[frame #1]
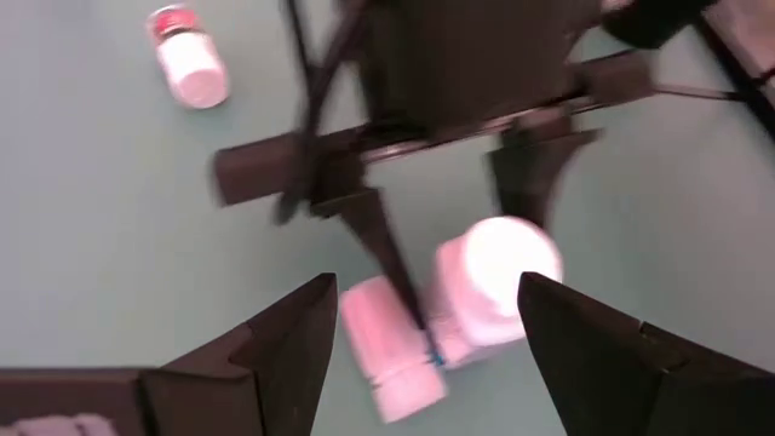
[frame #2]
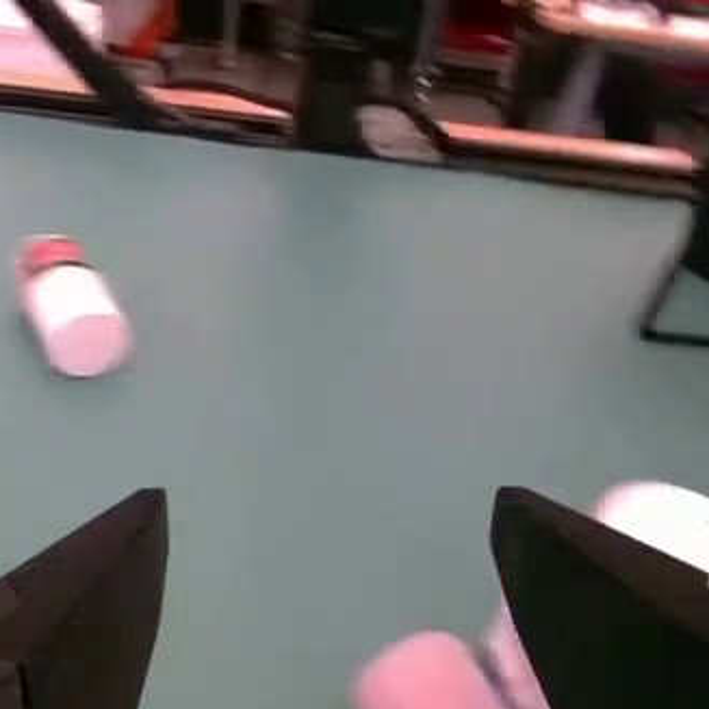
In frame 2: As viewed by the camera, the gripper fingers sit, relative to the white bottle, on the right.
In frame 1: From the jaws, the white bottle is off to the right as seen in the photo.
